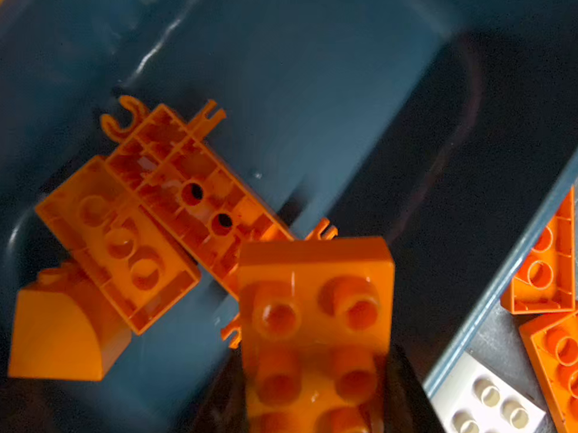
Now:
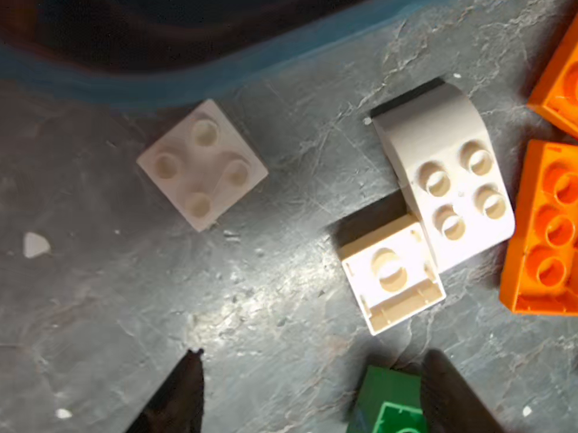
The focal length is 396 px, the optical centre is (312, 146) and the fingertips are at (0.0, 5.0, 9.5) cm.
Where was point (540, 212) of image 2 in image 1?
[558, 372]
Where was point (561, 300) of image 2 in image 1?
out of view
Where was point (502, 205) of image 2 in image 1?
[522, 411]
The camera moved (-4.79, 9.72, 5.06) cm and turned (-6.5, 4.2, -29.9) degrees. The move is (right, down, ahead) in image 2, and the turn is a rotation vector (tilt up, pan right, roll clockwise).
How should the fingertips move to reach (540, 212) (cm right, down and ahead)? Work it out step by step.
Same point in image 1: (558, 372)
Lens distortion: small
Without the rotation = (558, 372) rotated by (6.5, -4.2, 29.9) degrees = (387, 387)
Disparity in y = 387 − 212 = 175 px
Pixels from centre = 387 − 146 = 241 px
Depth = (focal length × move down − pixels from centre × move ahead) ÷ disparity = (396 × 9.72 − 241 × 5.06) ÷ 175 = (3849.12 − 1219.46) ÷ 175 = 2629.66 ÷ 175 = 15.0 cm
Right of the camera ≈ 8.7 cm
Down from the camera ≈ 2.3 cm
Offset = (right, down, depth) − fingertips = (8.7, 2.3, 15.0) − (0.0, 5.0, 9.5) = (8.7, -2.7, 5.5) cm
Between the fingers? no
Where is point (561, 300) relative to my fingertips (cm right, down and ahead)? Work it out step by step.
Same point in image 1: out of view, so can't triangulate
Depth by eye ≈ 16.4 cm
Right of the camera ≈ 10.3 cm
Down from the camera ≈ 6.0 cm
Offset = (right, down, depth) − fingertips = (10.3, 6.0, 16.4) − (0.0, 5.0, 9.5) = (10.3, 1.0, 6.9) cm
Between the fingers? no
